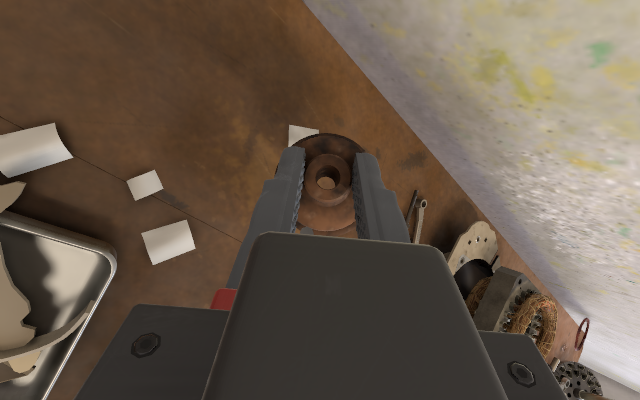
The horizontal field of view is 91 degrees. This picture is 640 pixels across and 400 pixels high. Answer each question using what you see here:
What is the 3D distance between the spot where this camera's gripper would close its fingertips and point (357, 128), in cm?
14.6

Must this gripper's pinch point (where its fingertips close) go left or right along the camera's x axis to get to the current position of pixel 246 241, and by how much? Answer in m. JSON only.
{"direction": "left", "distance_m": 0.027}

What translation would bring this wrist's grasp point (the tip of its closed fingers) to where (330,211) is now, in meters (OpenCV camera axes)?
(0.001, 0.025, 0.006)

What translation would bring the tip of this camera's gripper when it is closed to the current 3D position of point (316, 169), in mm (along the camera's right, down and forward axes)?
(-6, 3, -7)

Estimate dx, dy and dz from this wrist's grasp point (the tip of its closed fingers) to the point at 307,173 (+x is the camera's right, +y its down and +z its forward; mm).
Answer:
(-11, 6, -7)

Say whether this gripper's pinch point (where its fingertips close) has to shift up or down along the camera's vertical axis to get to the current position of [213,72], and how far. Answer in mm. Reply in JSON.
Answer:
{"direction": "up", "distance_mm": 72}

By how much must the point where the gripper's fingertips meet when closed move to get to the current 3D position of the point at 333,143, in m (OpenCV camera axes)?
(0.003, -0.013, 0.010)

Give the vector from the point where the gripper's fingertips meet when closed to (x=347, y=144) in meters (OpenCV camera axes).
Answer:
(0.011, -0.012, 0.011)

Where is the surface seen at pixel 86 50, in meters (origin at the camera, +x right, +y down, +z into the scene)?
(-0.137, -0.088, 0.186)

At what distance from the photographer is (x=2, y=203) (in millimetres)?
152

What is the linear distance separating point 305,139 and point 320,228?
5.4 centimetres

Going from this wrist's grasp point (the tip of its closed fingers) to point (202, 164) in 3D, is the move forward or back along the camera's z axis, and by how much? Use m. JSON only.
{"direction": "forward", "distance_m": 0.064}

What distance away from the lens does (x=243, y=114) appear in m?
0.241

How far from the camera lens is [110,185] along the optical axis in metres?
0.203

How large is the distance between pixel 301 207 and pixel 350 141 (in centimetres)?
5.0

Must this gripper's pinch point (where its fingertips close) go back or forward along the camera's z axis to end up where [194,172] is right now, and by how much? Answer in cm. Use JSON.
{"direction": "forward", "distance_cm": 6.2}

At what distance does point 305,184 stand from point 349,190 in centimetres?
2.7

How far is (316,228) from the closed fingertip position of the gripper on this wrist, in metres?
0.036

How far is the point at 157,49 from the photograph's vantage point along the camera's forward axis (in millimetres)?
204

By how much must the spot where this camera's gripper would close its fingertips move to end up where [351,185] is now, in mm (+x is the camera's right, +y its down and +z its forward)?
(13, 11, 7)
